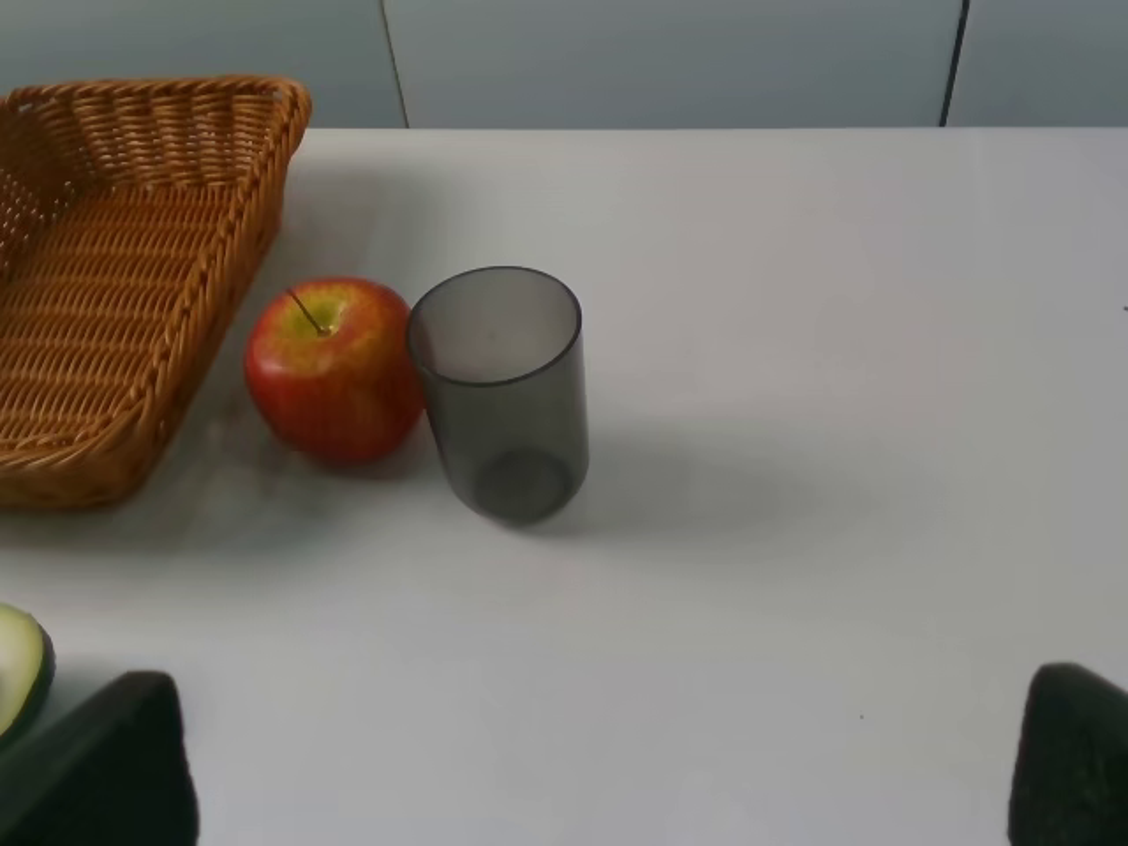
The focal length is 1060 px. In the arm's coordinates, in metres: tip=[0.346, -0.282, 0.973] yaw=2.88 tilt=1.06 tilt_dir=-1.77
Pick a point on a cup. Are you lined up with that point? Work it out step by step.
Cup: at (497, 393)
Going straight down, the gripper lands: below the image
Gap right in the image ~ -0.048 m
Gap up in the image ~ 0.198 m
Image right, in the arm's axes = (cos(yaw), sin(yaw)) = (cos(2.88), sin(2.88)) = (-0.966, 0.259)
Image up, in the arm's axes = (-sin(yaw), cos(yaw)) = (-0.259, -0.966)
Move = gap right * image right + gap up * image up = -0.048 * (-0.966, 0.259) + 0.198 * (-0.259, -0.966) = (-0.005, -0.204) m
Target = tip + move = (0.346, -0.282) + (-0.005, -0.204) = (0.341, -0.486) m
Length of the move = sqrt((-0.005)**2 + (-0.204)**2) = 0.204 m
Lined up (within 0.02 m)? 0.204 >= 0.02, so no
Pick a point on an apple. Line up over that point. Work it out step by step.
Apple: at (337, 369)
Going straight down, the gripper lands: below the image
Gap right in the image ~ -0.121 m
Gap up in the image ~ 0.242 m
Image right, in the arm's axes = (cos(yaw), sin(yaw)) = (cos(2.88), sin(2.88)) = (-0.966, 0.259)
Image up, in the arm's axes = (-sin(yaw), cos(yaw)) = (-0.259, -0.966)
Move = gap right * image right + gap up * image up = -0.121 * (-0.966, 0.259) + 0.242 * (-0.259, -0.966) = (0.054, -0.265) m
Target = tip + move = (0.346, -0.282) + (0.054, -0.265) = (0.400, -0.547) m
Length of the move = sqrt(0.054**2 + (-0.265)**2) = 0.270 m
Lined up already (within 0.02 m)? 0.270 >= 0.02, so no
